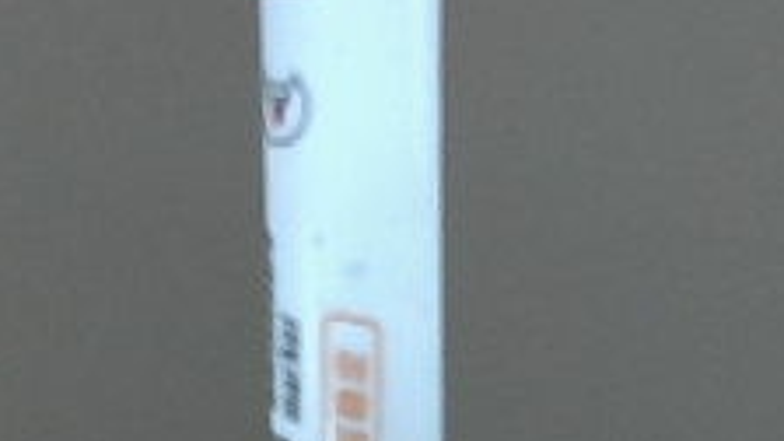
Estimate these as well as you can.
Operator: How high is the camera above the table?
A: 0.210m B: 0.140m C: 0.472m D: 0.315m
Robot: D
